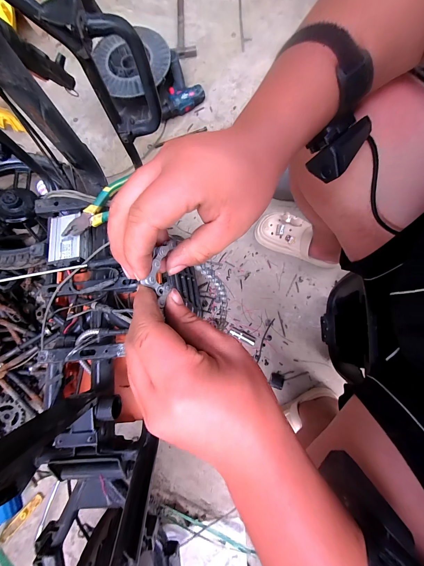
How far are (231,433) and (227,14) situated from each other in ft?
4.689

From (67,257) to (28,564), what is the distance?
858 millimetres

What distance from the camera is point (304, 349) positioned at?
0.683m

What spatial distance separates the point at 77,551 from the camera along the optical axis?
24.66 inches

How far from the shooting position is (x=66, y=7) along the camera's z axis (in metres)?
0.253

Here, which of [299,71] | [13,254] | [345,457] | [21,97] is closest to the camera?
[299,71]

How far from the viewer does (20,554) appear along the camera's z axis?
25.05 inches

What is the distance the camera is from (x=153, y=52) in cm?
77.2

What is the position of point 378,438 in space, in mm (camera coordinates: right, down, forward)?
(185, 172, 259)

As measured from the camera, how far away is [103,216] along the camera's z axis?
445mm

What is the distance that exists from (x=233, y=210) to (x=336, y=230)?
0.903 feet

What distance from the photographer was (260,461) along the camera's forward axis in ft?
0.464

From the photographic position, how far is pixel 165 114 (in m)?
0.832

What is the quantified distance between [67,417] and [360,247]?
487 mm

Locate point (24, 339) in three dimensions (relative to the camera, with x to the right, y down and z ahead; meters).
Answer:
(-0.565, 0.171, 0.703)

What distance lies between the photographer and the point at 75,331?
45.5cm

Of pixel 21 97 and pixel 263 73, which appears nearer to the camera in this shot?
pixel 21 97

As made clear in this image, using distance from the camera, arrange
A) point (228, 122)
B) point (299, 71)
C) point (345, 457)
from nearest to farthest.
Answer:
point (299, 71), point (345, 457), point (228, 122)

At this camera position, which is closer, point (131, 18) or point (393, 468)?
point (393, 468)

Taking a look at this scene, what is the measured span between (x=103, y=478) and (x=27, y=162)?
22.85 inches

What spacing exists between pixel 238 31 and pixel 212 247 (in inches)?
49.55

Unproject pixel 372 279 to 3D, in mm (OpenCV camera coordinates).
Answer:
(264, -6, 384)
